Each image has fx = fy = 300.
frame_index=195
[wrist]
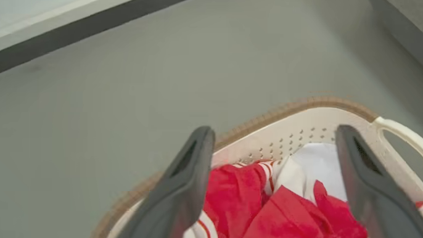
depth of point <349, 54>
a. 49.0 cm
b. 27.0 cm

a. 49.0 cm

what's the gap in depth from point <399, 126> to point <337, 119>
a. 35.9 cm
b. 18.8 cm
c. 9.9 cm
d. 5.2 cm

d. 5.2 cm

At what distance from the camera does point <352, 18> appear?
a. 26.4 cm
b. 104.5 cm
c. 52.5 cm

c. 52.5 cm

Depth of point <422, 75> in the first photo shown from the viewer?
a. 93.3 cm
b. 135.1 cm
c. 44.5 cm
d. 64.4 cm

c. 44.5 cm

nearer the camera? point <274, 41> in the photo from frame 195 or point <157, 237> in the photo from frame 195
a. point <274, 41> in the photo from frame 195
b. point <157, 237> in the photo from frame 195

b. point <157, 237> in the photo from frame 195

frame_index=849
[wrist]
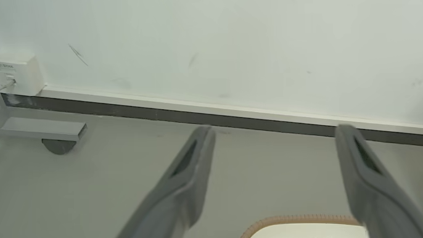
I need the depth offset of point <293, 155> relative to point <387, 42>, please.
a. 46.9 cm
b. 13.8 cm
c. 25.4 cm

b. 13.8 cm

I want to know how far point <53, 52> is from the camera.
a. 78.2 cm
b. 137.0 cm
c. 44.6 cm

a. 78.2 cm

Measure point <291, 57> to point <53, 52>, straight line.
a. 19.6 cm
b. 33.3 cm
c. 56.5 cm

c. 56.5 cm

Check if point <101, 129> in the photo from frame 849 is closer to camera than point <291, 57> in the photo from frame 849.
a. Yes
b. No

b. No

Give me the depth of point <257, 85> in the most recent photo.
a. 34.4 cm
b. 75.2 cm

b. 75.2 cm

